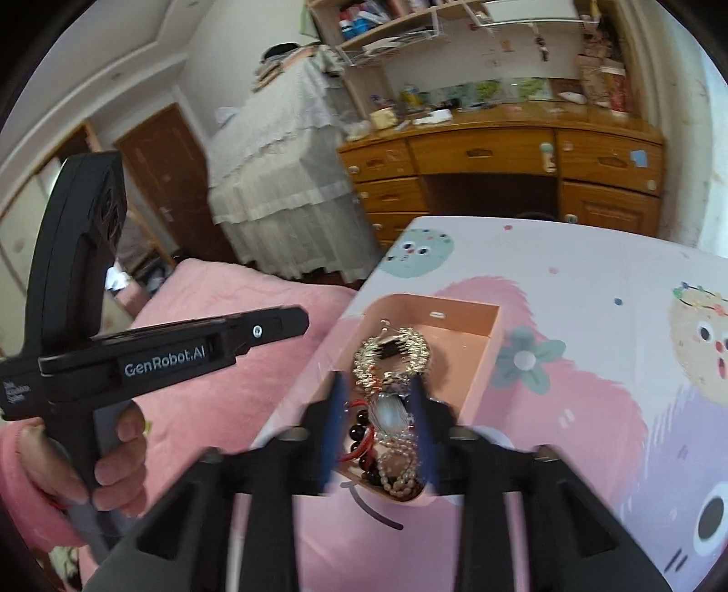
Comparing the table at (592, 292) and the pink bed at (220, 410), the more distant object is the pink bed.
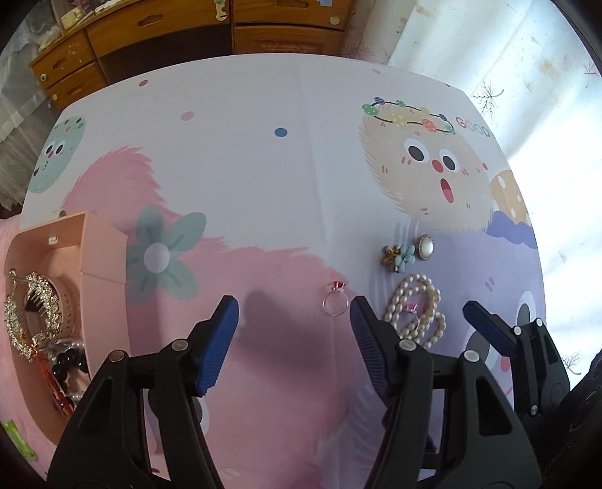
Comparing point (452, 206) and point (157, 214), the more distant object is point (452, 206).
